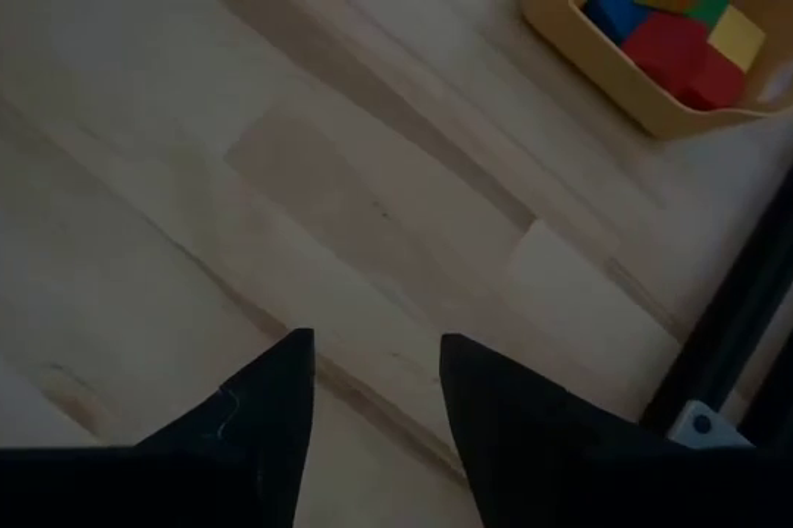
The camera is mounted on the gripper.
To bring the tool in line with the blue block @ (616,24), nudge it right.
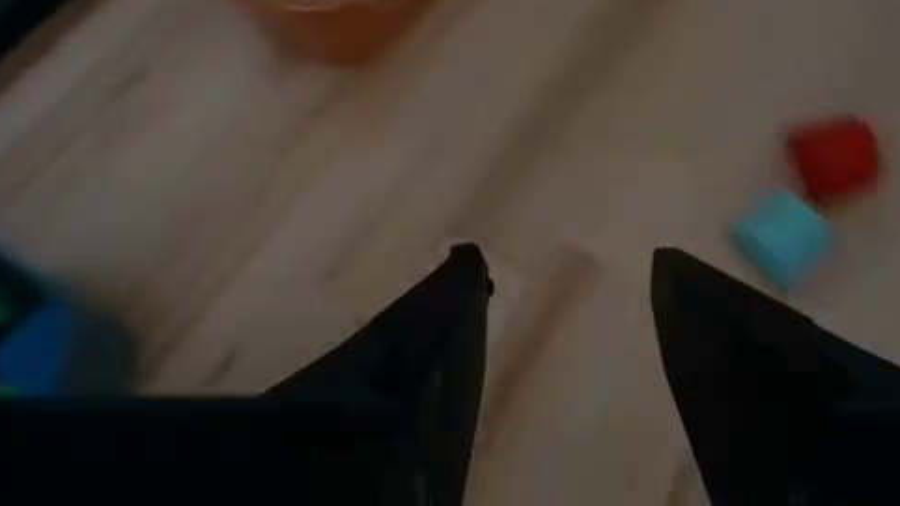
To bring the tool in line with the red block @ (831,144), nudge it right.
